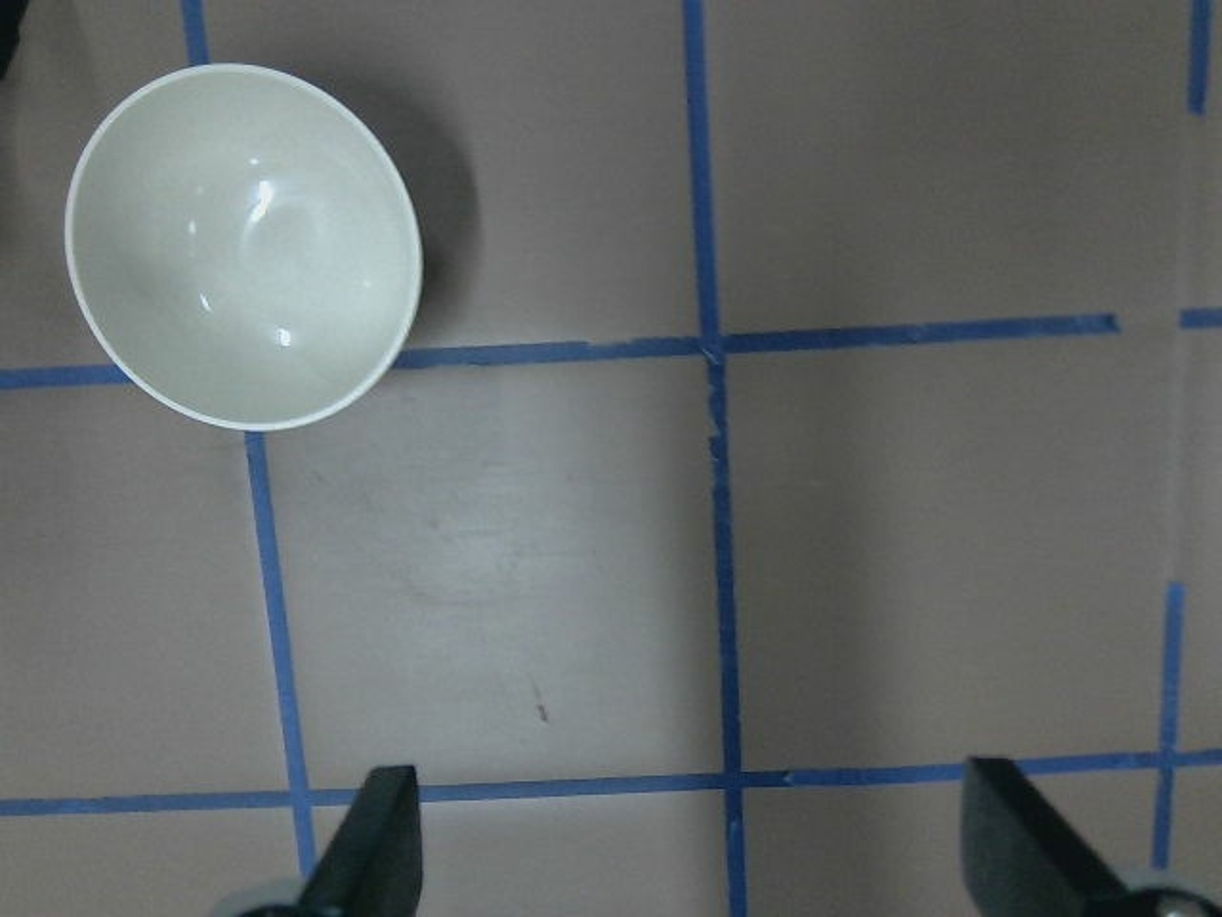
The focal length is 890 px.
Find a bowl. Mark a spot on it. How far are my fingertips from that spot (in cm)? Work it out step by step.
Where the fingertips would meet: pixel (684, 779), depth ≈ 16.0 cm
Bowl: pixel (245, 245), depth ≈ 44.1 cm
Ahead = object depth - fingertip depth = 44.1 - 16.0 = 28.1 cm
Right of the fingertips ≈ -19.7 cm
Down from the fingertips ≈ -16.5 cm
Straight-line distance = sqrt(ahead^2 + right^2 + down^2) = sqrt(28.1^2 + (-19.7)^2 + (-16.5)^2) = 38.1 cm
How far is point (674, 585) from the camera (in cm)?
47.4
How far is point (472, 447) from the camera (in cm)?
46.1
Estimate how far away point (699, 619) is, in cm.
47.8
